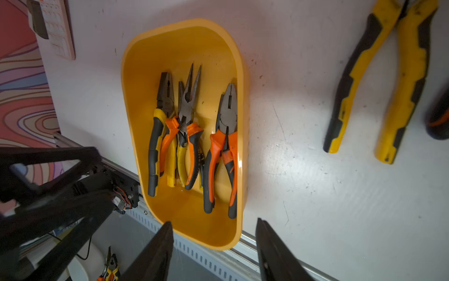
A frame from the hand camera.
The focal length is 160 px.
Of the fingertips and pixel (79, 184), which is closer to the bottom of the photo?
the fingertips
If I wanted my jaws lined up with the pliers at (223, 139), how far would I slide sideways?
5 millimeters right
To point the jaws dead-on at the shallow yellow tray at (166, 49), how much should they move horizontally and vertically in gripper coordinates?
68 millimeters left and 95 millimeters up
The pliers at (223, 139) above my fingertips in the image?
yes
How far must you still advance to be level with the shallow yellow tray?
163 millimeters
